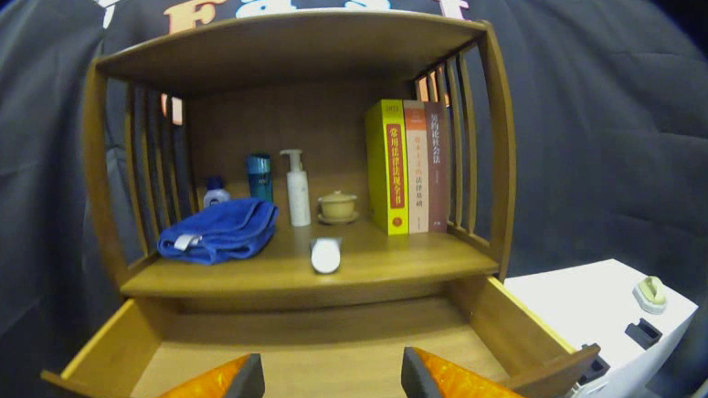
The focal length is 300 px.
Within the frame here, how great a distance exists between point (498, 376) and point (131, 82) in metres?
0.761

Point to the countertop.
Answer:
(378, 266)

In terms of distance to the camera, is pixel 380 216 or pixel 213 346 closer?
pixel 213 346

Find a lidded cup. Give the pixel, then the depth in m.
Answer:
(338, 205), 0.622 m

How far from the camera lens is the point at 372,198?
2.178ft

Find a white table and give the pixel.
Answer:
(587, 303)

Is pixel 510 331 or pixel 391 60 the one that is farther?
pixel 391 60

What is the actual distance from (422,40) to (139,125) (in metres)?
0.502

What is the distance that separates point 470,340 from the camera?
0.376 metres

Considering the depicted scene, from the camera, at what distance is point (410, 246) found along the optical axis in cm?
47.0

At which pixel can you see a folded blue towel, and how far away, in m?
(219,231), 0.440 m

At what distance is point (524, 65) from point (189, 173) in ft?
4.668

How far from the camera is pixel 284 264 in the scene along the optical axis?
0.415 meters

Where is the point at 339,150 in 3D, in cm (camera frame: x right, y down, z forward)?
(-3.2, -12.9, 67.5)

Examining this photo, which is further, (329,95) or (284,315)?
(329,95)

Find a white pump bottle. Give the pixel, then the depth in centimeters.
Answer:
[297, 188], 64.3 centimeters

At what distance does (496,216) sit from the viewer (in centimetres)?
37.9

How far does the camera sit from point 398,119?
1.682ft

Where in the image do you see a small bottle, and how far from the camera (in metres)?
(214, 193), 0.627 metres

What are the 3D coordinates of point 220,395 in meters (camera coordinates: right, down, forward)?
(-0.053, 0.089, 0.086)

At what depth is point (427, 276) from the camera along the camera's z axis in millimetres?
360

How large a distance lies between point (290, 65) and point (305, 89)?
0.471 feet

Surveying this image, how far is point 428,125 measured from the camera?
52.0 centimetres
